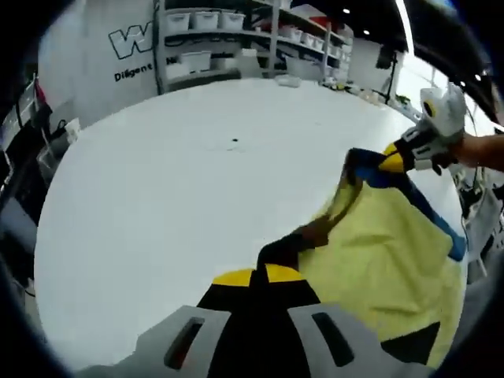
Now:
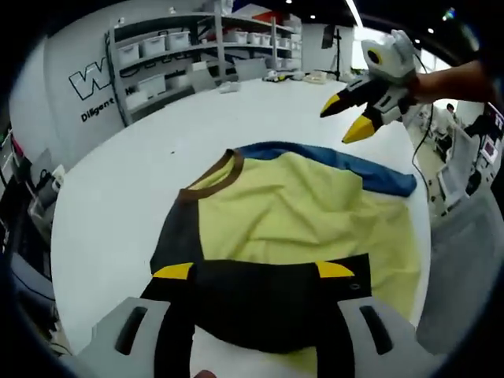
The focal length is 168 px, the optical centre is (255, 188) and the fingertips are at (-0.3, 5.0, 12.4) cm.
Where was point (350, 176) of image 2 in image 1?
[445, 236]
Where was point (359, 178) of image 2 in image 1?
[450, 241]
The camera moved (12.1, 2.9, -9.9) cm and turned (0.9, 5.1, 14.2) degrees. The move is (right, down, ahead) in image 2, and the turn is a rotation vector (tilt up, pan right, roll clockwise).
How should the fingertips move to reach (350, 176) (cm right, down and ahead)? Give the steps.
Match in image 1: (445, 236)
Lens distortion: too large to triangulate
Depth ≈ 20.9 cm
Right of the camera ≈ 13.5 cm
Down from the camera ≈ -1.8 cm
From the fingertips = (right, down, depth) − fingertips = (13.5, -1.8, 20.9) − (-0.3, 5.0, 12.4) = (13.8, -6.8, 8.5) cm
If I closed now, would that point be between the fingertips? no
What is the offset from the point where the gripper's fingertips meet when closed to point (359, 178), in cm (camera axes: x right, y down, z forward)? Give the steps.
Match in image 1: (450, 241)
Lens distortion: too large to triangulate
Depth ≈ 21.1 cm
Right of the camera ≈ 15.2 cm
Down from the camera ≈ -1.5 cm
From the fingertips = (right, down, depth) − fingertips = (15.2, -1.5, 21.1) − (-0.3, 5.0, 12.4) = (15.5, -6.5, 8.7) cm
If I closed now, would that point be between the fingertips? no
